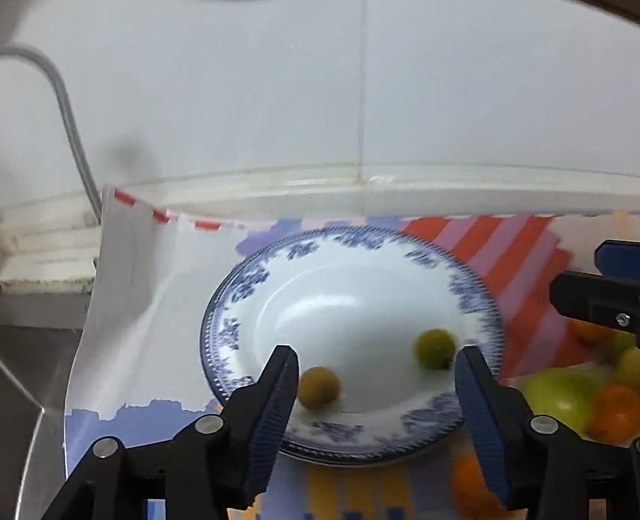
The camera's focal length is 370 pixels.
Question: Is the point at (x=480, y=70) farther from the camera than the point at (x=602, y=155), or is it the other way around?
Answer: the point at (x=602, y=155)

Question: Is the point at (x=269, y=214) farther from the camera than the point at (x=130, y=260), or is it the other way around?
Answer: the point at (x=269, y=214)

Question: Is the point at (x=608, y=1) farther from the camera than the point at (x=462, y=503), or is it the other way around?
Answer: the point at (x=608, y=1)

